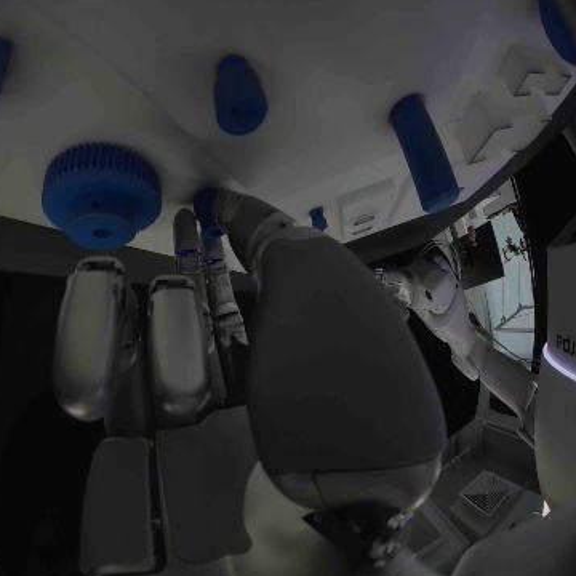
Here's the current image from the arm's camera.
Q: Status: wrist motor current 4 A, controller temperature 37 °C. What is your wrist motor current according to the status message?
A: 4 A
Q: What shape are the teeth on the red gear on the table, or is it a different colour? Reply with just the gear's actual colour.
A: Blue.
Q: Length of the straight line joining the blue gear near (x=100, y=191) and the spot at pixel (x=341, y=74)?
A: Approx. 0.103 m
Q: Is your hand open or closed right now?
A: My thumb and a finger are closed in around a small blue part.
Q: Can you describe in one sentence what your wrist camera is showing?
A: A grey robotic hand reaches toward a pale work surface holding several blue parts, with another robot arm visible in the background on the right.
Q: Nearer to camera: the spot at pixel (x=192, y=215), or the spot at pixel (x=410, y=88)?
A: The spot at pixel (x=410, y=88)
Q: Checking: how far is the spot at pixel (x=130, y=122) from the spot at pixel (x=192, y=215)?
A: Approx. 0.074 m
